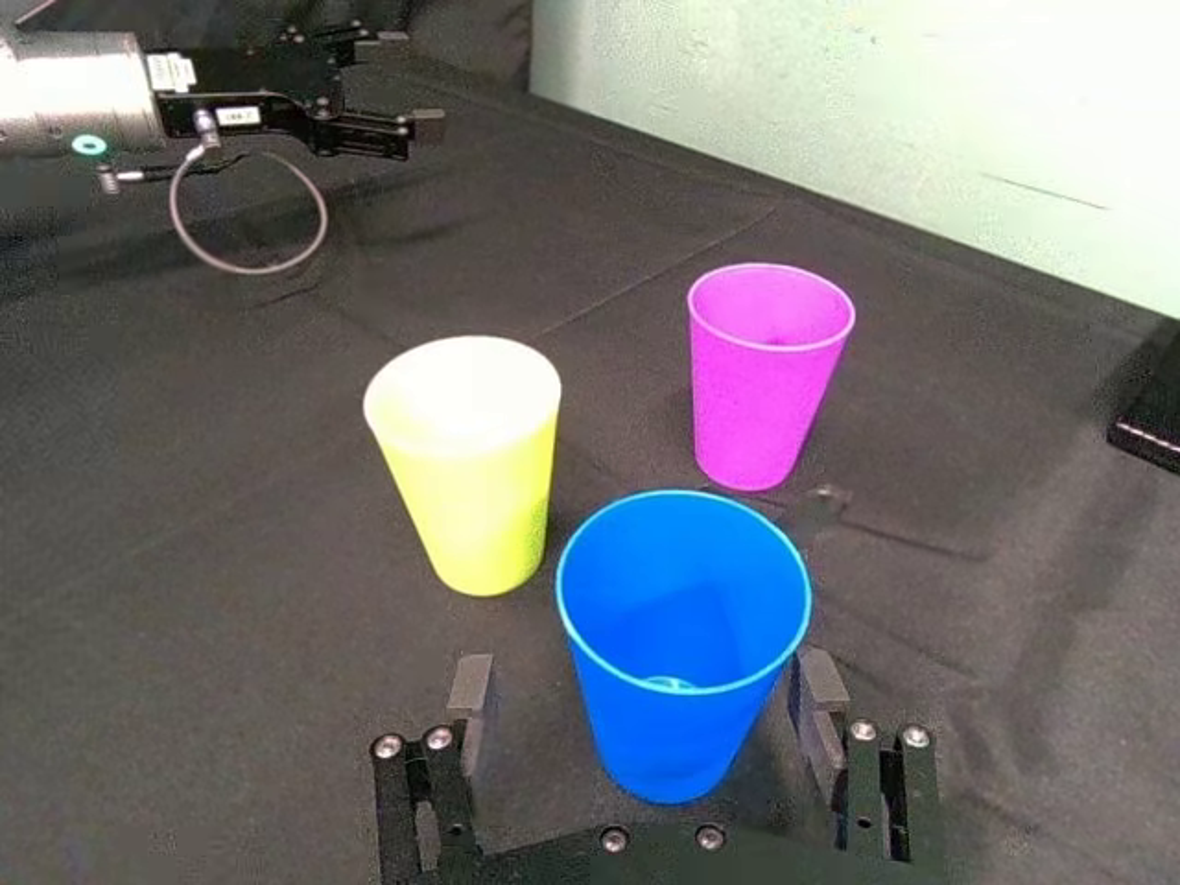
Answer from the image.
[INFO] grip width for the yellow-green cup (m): 0.055
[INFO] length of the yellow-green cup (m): 0.094
